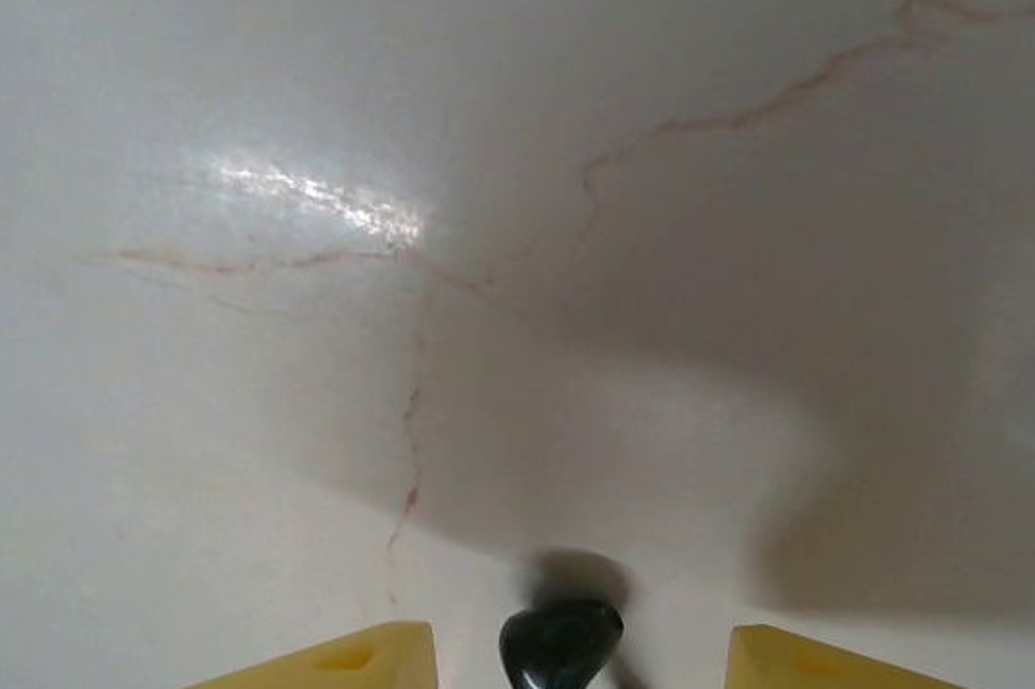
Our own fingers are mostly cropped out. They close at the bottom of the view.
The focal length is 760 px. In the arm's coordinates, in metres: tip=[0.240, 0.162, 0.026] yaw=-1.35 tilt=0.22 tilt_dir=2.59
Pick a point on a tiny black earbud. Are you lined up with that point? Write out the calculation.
Tiny black earbud: pixel (559, 641)
Spot straight below the gripper: (588, 616)
Offset right in the picture ≈ -0.003 m
Offset up in the picture ≈ -0.003 m
Picture right, in the arm's axes = (cos(yaw), sin(yaw)) = (cos(-1.35), sin(-1.35)) = (0.219, -0.976)
Picture up, in the arm's axes = (-sin(yaw), cos(yaw)) = (0.976, 0.219)
Move = offset right × picture right + offset up × picture up = -0.003 × (0.219, -0.976) + (-0.003) × (0.976, 0.219) = (-0.004, 0.002) m
Goal = tip + move = (0.240, 0.162) + (-0.004, 0.002) = (0.236, 0.164) m
Distance to move = √((-0.004)² + 0.002²) = 0.004 m
Lined up (within 0.02 m)? 0.004 < 0.02, so yes
